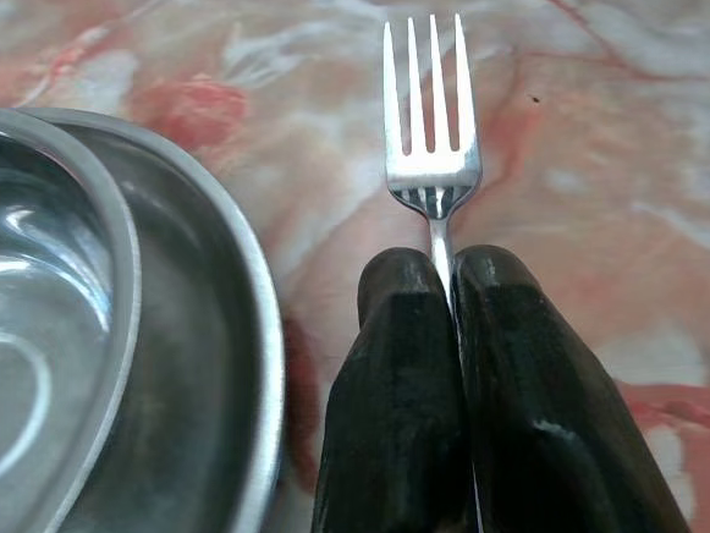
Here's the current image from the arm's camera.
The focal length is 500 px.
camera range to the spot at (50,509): 8.1 cm
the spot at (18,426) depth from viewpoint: 13.2 cm
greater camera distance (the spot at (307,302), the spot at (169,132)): The spot at (169,132)
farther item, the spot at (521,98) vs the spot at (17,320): The spot at (521,98)
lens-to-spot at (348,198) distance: 17.1 cm
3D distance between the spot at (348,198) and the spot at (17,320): 10.6 cm
